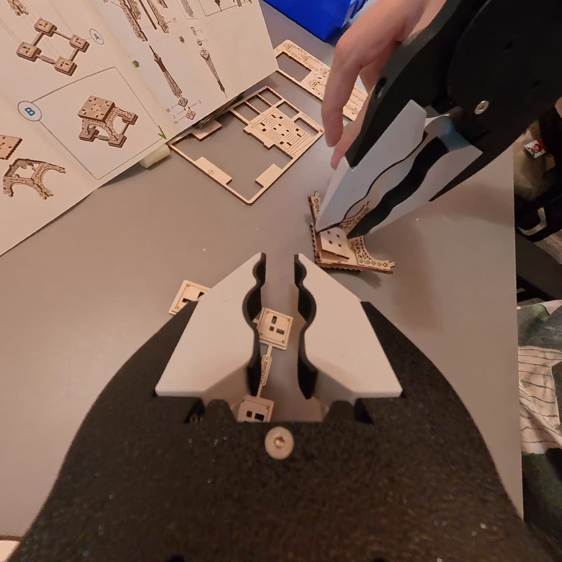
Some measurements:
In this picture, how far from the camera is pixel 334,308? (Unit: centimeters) 9.3
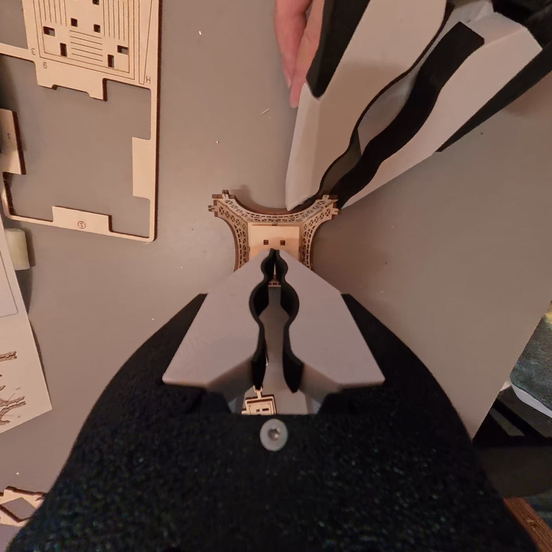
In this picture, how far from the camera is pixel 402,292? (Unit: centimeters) 17.8
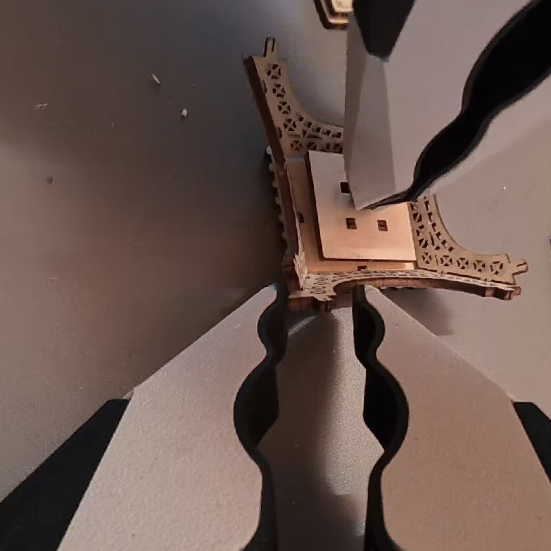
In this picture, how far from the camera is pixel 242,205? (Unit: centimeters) 16.8
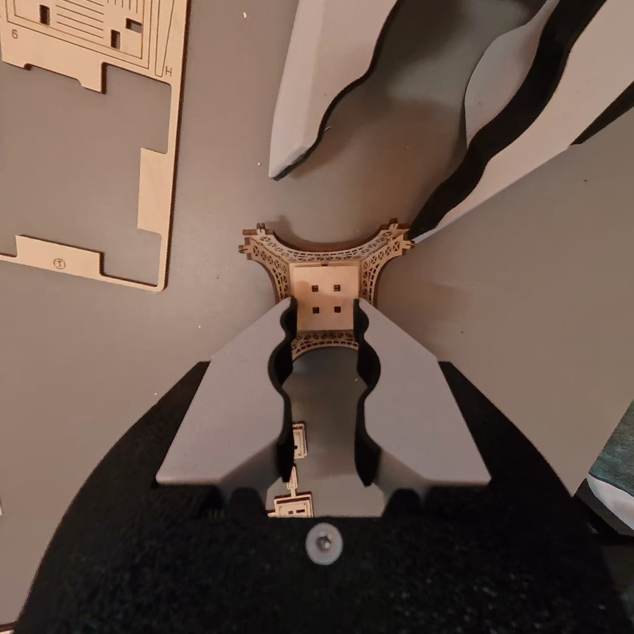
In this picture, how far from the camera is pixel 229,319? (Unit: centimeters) 16.4
